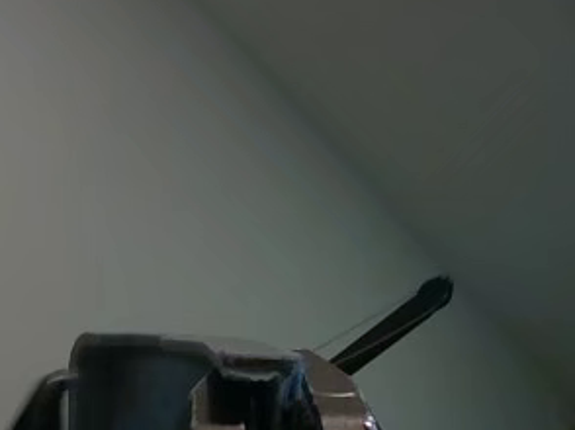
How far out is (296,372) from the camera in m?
0.09

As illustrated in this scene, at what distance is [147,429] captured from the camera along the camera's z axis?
0.396 feet

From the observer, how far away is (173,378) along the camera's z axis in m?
0.12

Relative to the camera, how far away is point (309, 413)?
0.285 ft

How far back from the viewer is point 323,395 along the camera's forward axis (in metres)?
0.09

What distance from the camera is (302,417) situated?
89mm

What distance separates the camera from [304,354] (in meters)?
0.10
